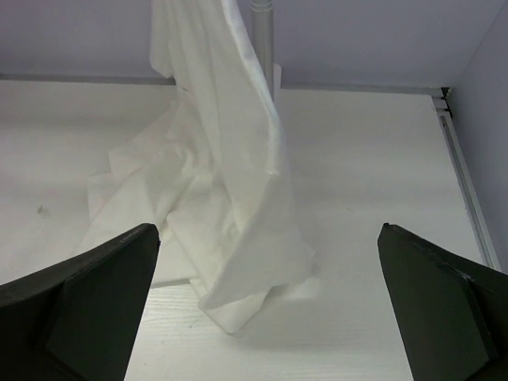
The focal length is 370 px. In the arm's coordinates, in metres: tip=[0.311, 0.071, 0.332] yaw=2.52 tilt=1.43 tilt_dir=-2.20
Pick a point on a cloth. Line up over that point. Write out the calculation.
Cloth: pixel (204, 174)
Where the gripper would land: (259, 355)
Offset right in the picture ≈ -0.087 m
Offset up in the picture ≈ 0.247 m
Picture right, in the arm's axes = (cos(yaw), sin(yaw)) = (cos(2.52), sin(2.52)) = (-0.813, 0.582)
Picture up, in the arm's axes = (-sin(yaw), cos(yaw)) = (-0.582, -0.813)
Move = offset right × picture right + offset up × picture up = -0.087 × (-0.813, 0.582) + 0.247 × (-0.582, -0.813) = (-0.073, -0.251) m
New position = tip + move = (0.311, 0.071) + (-0.073, -0.251) = (0.238, -0.180) m
Length of the move = √((-0.073)² + (-0.251)²) = 0.261 m
Lined up to begin with (within 0.02 m)? 0.261 ≥ 0.02, so no
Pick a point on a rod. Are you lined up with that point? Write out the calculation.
Rod: pixel (262, 7)
Where the gripper would land: (259, 355)
Offset right in the picture ≈ -0.004 m
Offset up in the picture ≈ 0.282 m
Picture right, in the arm's axes = (cos(yaw), sin(yaw)) = (cos(2.52), sin(2.52)) = (-0.813, 0.582)
Picture up, in the arm's axes = (-sin(yaw), cos(yaw)) = (-0.582, -0.813)
Move = offset right × picture right + offset up × picture up = -0.004 × (-0.813, 0.582) + 0.282 × (-0.582, -0.813) = (-0.161, -0.232) m
New position = tip + move = (0.311, 0.071) + (-0.161, -0.232) = (0.150, -0.161) m
Length of the move = √((-0.161)² + (-0.232)²) = 0.282 m
Lined up (within 0.02 m)? 0.282 ≥ 0.02, so no
